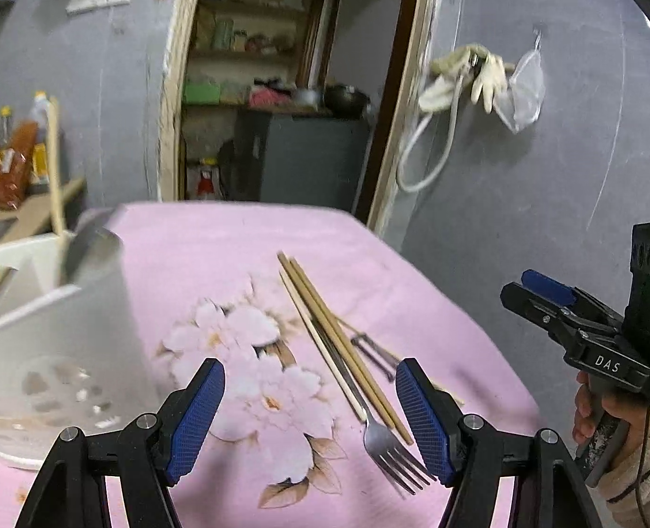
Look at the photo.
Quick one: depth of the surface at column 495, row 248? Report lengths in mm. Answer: 736
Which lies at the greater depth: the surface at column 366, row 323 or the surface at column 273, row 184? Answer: surface at column 273, row 184
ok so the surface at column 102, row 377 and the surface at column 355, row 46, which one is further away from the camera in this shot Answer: surface at column 355, row 46
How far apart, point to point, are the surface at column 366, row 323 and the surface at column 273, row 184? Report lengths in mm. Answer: 1003
